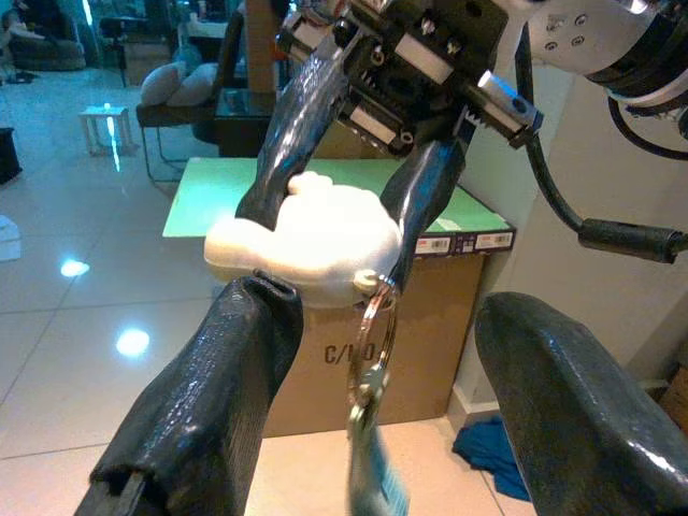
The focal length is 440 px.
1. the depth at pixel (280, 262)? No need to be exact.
10 cm
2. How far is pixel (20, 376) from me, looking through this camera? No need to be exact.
104 cm
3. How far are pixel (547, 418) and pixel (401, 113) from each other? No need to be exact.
11 cm
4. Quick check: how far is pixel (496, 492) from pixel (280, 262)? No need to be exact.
101 cm
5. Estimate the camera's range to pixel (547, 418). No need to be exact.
7 cm
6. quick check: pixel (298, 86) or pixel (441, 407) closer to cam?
pixel (298, 86)
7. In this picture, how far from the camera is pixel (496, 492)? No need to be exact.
92 cm
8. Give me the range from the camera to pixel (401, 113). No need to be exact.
15 cm
